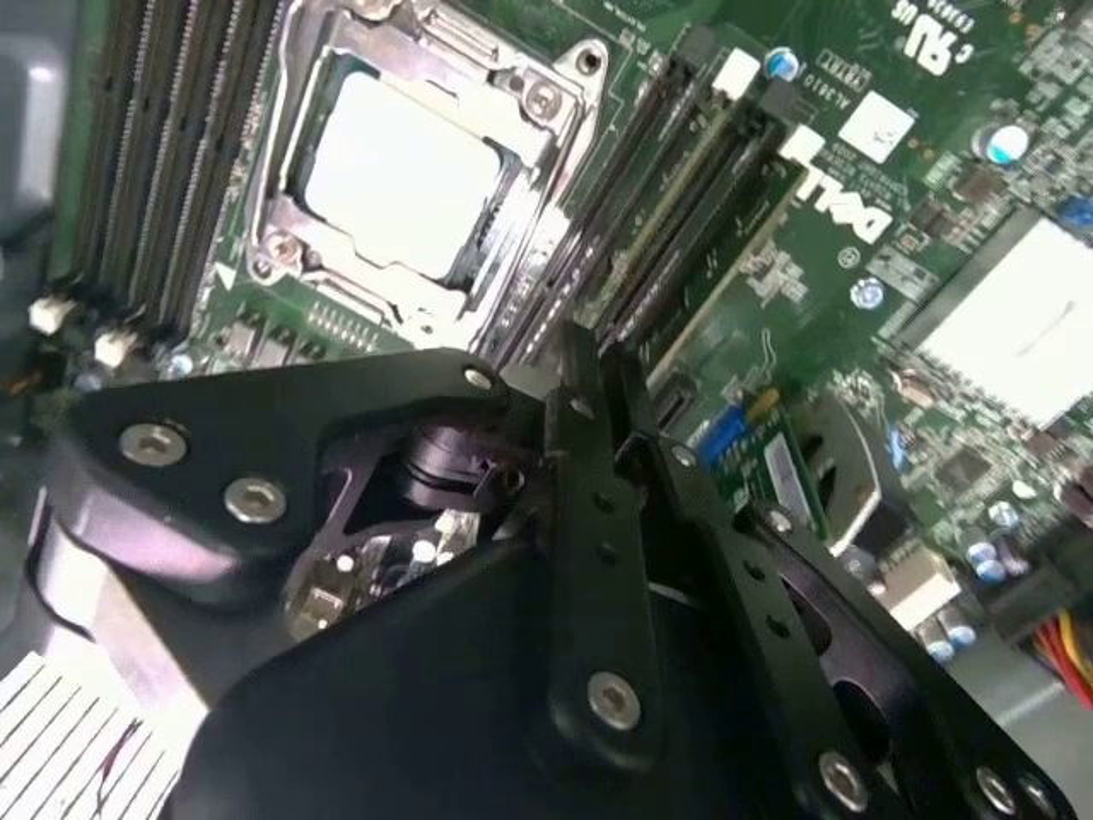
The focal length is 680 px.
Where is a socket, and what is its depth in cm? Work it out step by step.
Pixel: (410, 171)
Edge pixels: (261, 136), (555, 206)
Size in the image = √((555 - 261)² + (206 - 136)²) = 302 px
True size ≈ 8.0 cm
Distance from the camera = focal length × true size / size in the image = 680 × 8.0 / 302 = 18.0 cm
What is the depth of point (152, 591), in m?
0.067
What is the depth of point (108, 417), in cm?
7.1
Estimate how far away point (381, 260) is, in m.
0.187
